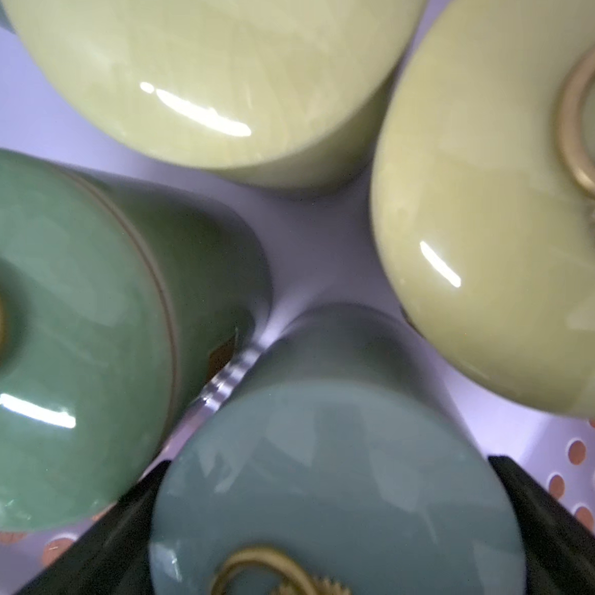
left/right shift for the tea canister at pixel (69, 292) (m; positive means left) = 0.052
